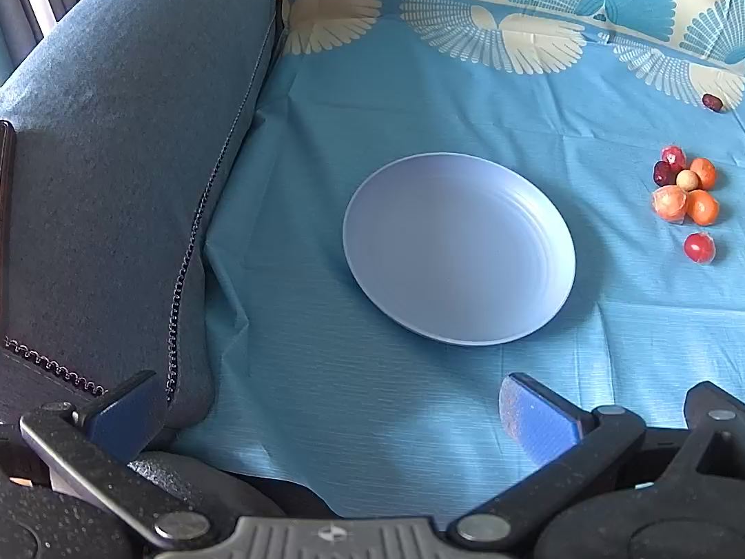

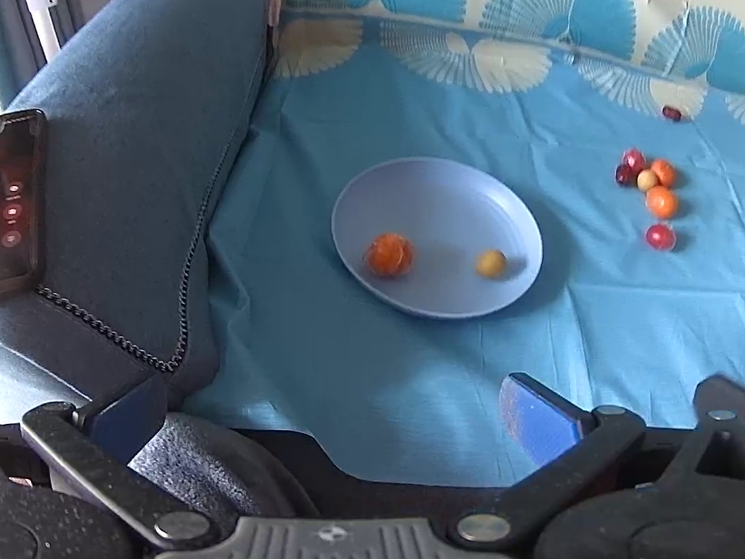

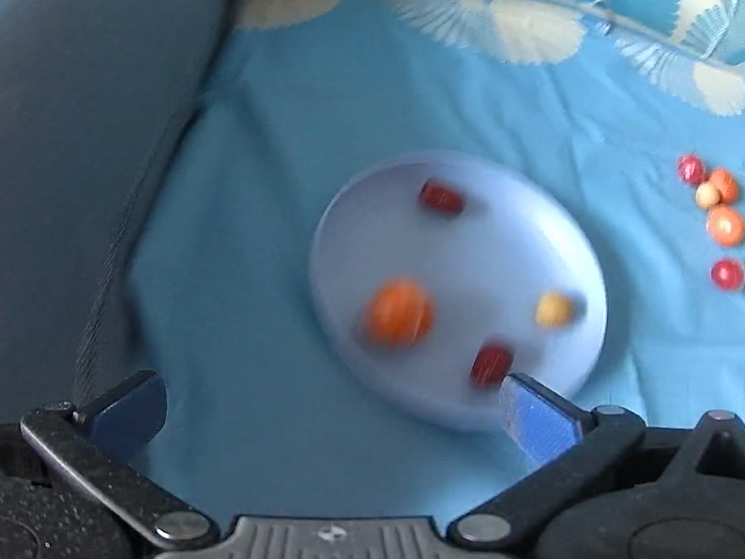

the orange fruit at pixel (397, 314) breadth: 3.9 centimeters
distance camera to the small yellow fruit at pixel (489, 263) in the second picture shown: 45.2 centimeters
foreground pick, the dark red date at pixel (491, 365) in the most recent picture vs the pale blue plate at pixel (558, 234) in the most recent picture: the dark red date
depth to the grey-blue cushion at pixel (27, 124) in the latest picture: 21.1 centimeters
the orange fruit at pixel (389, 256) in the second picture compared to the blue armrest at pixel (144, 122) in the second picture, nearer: the blue armrest
